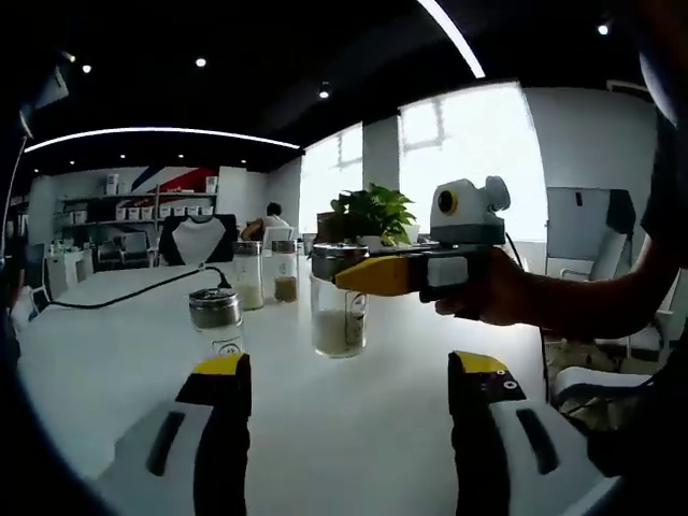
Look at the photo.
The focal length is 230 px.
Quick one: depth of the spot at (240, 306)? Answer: It's about 16.4 centimetres away.
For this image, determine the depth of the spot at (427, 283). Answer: The spot at (427, 283) sits about 15.2 centimetres away.
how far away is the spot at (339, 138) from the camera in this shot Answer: Roughly 351.1 centimetres.
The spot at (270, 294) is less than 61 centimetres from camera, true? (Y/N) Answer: Y
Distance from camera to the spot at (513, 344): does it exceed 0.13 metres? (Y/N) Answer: Y
